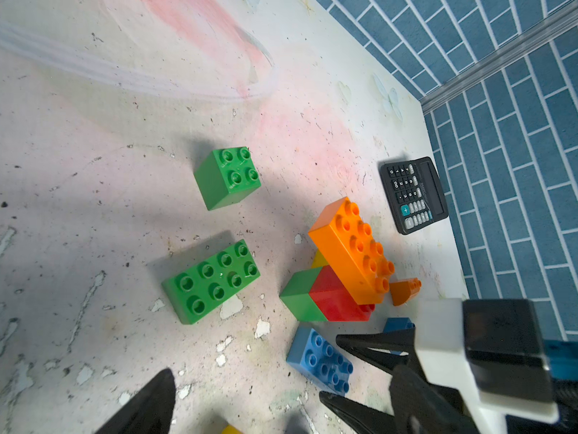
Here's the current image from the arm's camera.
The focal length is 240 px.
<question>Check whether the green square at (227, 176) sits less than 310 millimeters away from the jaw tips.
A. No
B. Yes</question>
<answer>B</answer>
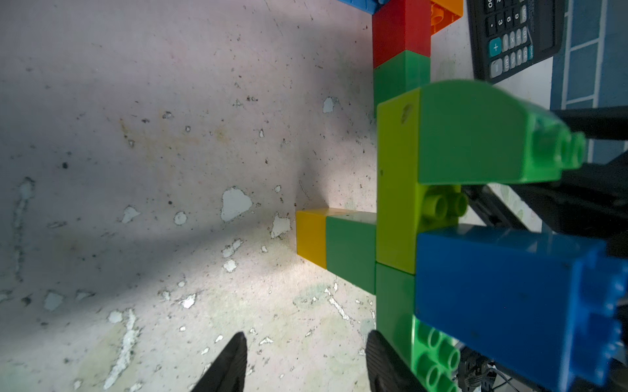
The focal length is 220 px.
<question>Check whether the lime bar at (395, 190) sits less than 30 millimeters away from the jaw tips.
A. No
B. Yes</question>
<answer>A</answer>
